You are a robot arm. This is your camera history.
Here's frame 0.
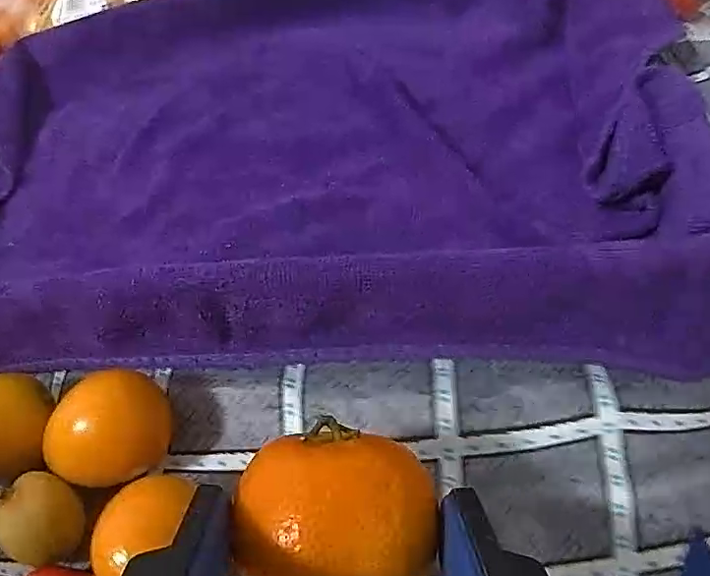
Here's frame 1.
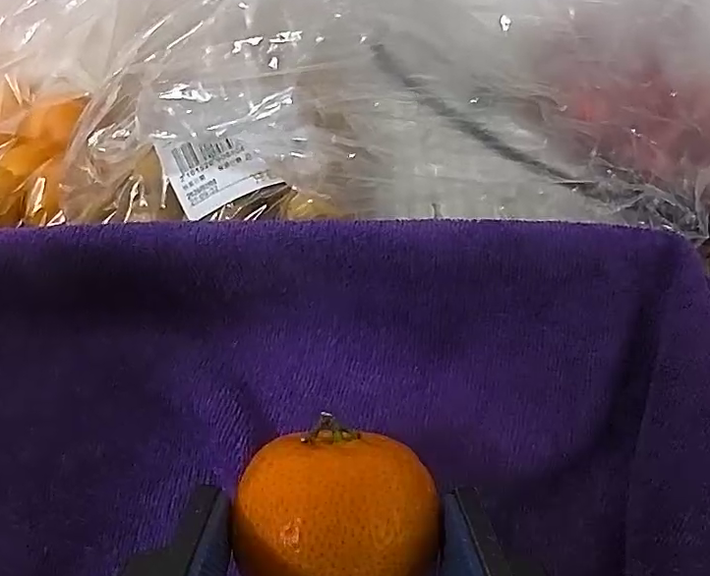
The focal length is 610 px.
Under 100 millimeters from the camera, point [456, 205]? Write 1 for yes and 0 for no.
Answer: 0
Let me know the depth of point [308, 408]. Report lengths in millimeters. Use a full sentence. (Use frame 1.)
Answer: From the look of it, point [308, 408] is 157 millimeters from the camera.
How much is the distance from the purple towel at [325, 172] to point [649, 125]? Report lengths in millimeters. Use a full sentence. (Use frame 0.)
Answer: The real-world distance between the purple towel at [325, 172] and point [649, 125] is approximately 113 millimeters.
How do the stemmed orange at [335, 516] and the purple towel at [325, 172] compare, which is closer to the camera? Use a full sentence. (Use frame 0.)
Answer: Comparing the stemmed orange at [335, 516] with the purple towel at [325, 172], the nearer to the camera is the stemmed orange.
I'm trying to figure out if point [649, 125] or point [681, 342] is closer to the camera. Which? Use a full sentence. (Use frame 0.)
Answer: Of point [649, 125] and point [681, 342], the lower depth value goes to point [681, 342].
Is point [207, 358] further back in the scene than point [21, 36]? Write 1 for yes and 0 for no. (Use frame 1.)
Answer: 0
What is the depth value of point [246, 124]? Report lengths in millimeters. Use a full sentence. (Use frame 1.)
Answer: Relative to the camera, point [246, 124] sits at a depth of 186 millimeters.
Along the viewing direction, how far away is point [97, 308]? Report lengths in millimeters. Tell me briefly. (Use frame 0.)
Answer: The distance from the camera to point [97, 308] is 164 millimeters.
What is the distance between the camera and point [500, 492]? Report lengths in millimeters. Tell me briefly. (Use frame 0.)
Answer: The photo places point [500, 492] at a depth of 139 millimeters.
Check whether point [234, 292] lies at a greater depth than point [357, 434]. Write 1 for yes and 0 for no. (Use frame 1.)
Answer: 1
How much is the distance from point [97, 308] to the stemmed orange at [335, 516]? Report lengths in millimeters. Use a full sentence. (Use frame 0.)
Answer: The estimated distance from the stemmed orange at [335, 516] to point [97, 308] is 102 millimeters.
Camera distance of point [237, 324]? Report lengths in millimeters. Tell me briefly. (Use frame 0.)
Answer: Measured from the camera, point [237, 324] is 163 millimeters away.
